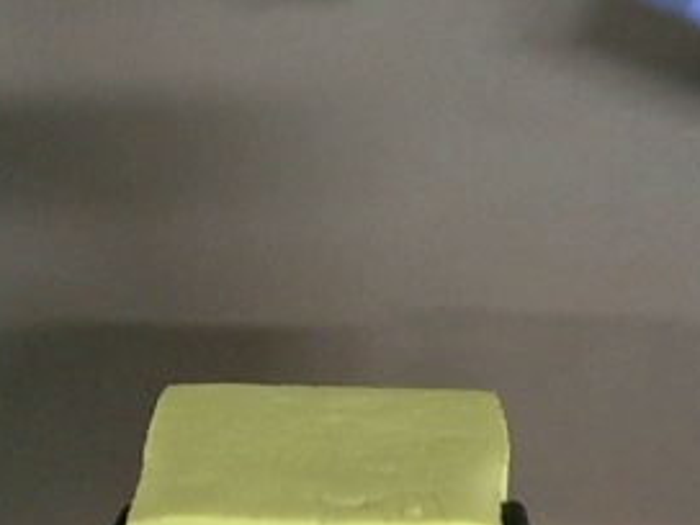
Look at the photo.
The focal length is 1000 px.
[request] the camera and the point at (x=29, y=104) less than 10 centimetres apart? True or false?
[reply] False.
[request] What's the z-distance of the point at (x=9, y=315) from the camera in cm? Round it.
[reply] 29 centimetres, roughly.
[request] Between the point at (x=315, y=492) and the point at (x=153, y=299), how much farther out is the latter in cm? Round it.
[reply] by 14 centimetres
